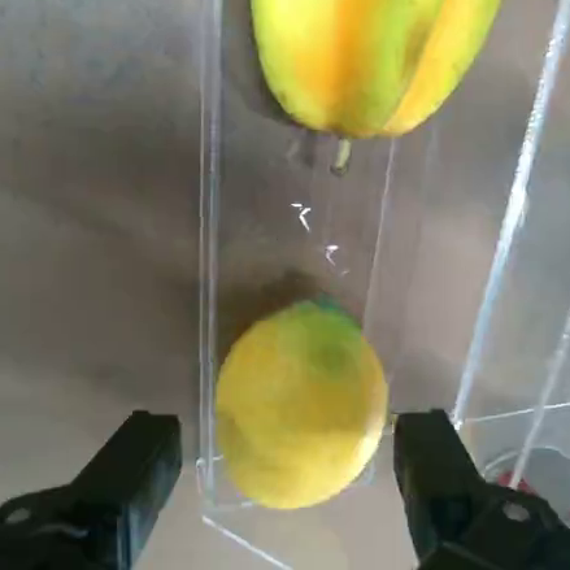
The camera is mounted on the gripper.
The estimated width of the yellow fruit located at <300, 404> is 62 mm.
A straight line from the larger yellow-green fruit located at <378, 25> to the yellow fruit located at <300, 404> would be 110 mm long.
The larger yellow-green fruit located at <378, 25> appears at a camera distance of 118 mm.
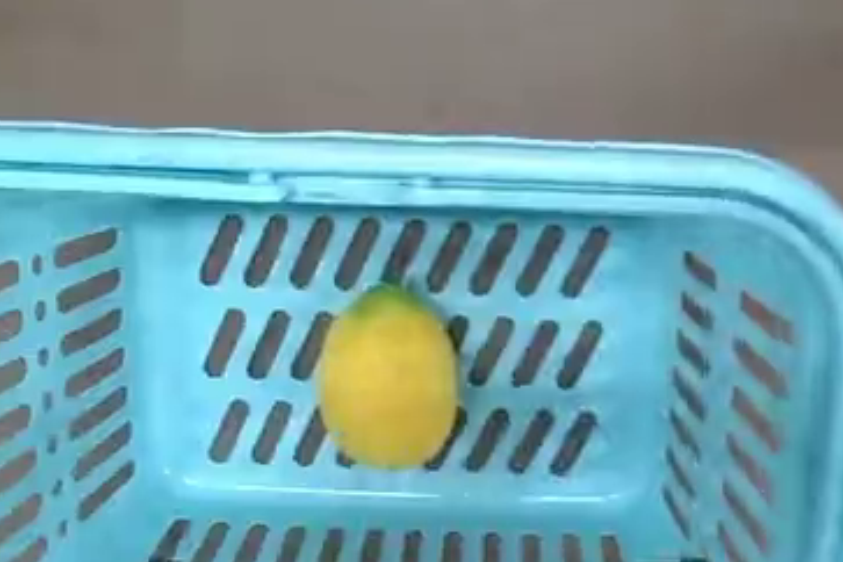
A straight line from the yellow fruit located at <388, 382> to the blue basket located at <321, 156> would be 164 mm long.
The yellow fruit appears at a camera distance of 391 mm.
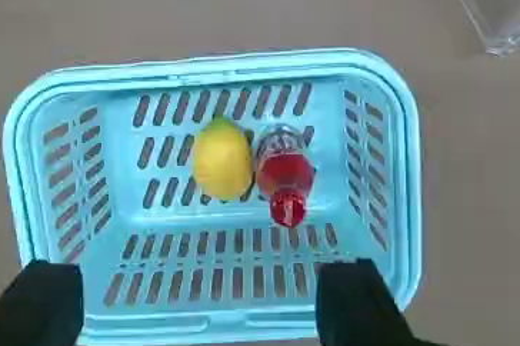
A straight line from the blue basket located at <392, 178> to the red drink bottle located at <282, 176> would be 89 mm long.
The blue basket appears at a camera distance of 443 mm.
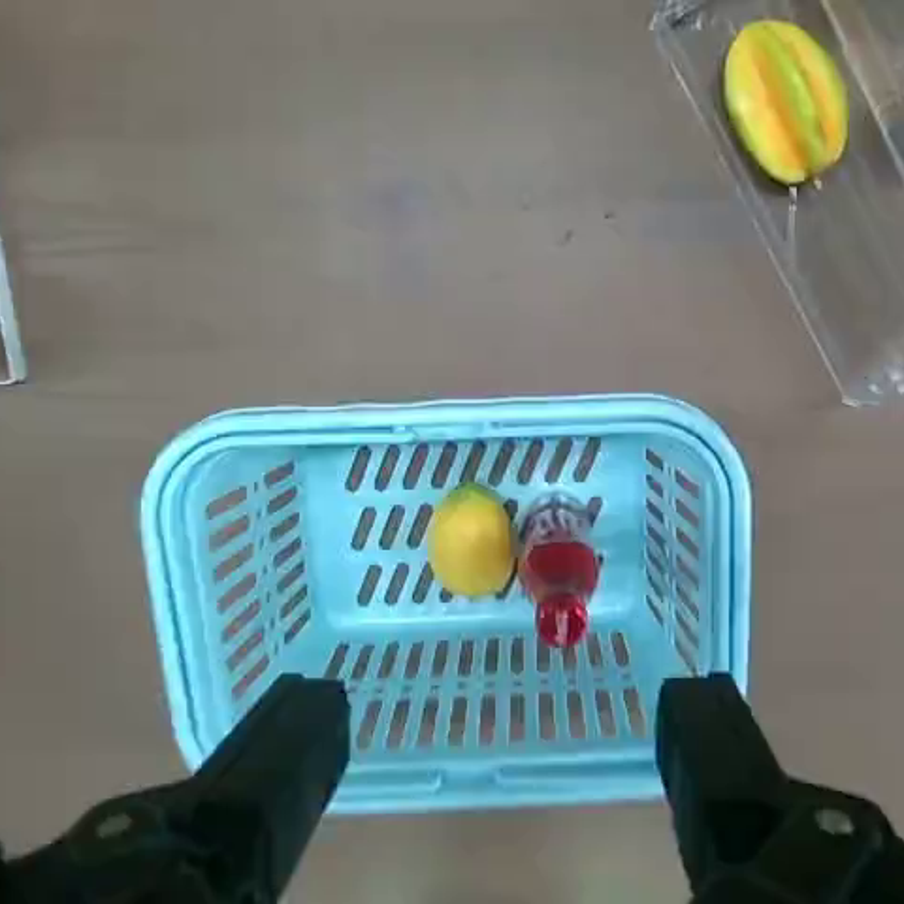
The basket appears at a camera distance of 531 mm.
